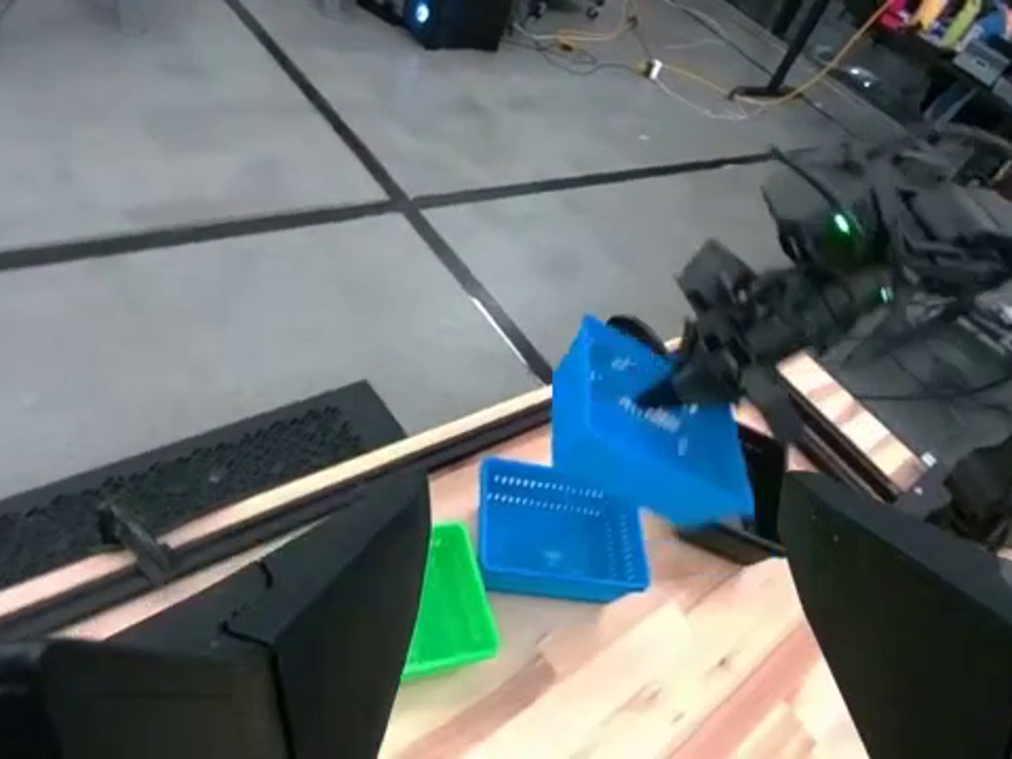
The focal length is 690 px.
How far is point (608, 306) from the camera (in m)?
2.497
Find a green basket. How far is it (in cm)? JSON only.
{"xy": [458, 641], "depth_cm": 56.0}
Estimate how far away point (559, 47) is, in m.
4.135
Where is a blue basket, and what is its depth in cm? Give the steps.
Position in the image: (561, 534)
Edges: (479, 522), (644, 541)
Size in the image = √((644 − 479)² + (541 − 522)²) = 166 px
Actual size ≈ 15.4 cm
Depth = focal length × actual size ÷ size in the image = 690 × 15.4 ÷ 166 = 64.0 cm
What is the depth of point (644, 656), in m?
0.620
